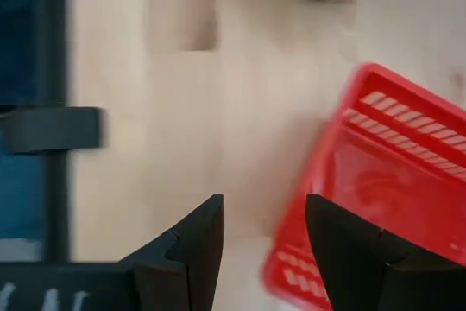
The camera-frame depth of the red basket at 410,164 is 18.6cm.
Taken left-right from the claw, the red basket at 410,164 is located 10.3cm to the right.
